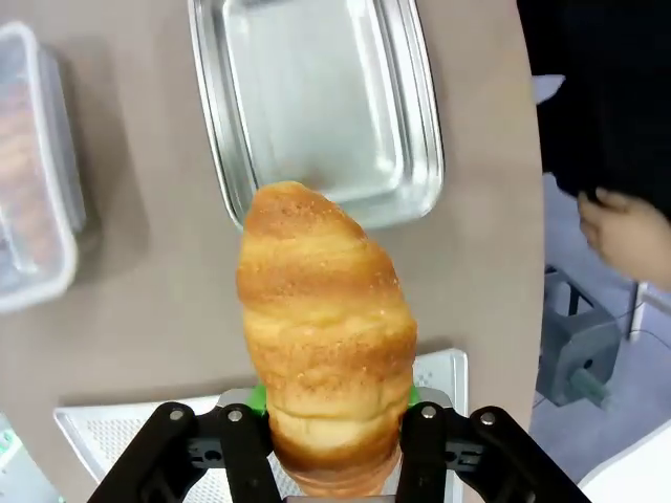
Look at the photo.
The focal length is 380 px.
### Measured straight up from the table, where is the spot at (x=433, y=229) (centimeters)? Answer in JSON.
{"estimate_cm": 0.0}

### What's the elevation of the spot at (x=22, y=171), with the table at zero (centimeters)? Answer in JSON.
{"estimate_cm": 4.5}

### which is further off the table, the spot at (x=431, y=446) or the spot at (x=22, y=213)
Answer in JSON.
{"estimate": "spot at (x=431, y=446)"}

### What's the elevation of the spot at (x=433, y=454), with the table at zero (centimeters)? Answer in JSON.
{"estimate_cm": 20.3}

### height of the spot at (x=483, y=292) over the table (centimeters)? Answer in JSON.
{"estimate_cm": 0.0}

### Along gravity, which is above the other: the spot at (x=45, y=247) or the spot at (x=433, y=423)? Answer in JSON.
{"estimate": "spot at (x=433, y=423)"}

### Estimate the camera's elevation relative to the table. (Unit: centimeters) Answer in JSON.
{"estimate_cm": 26.7}

